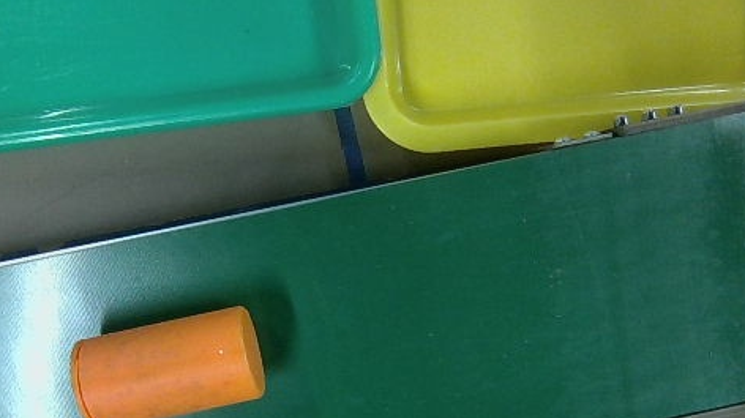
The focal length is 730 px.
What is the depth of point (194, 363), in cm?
33.7
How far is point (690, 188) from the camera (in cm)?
36.9
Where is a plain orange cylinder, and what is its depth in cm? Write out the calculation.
Location: (190, 365)
Endpoints: (75, 389), (257, 350)
Size in pixels = √((257 - 75)² + (389 - 350)²) = 186 px
True size ≈ 8.5 cm
Depth = focal length · true size / size in pixels = 730 · 8.5 / 186 = 33.4 cm
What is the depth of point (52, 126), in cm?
38.6
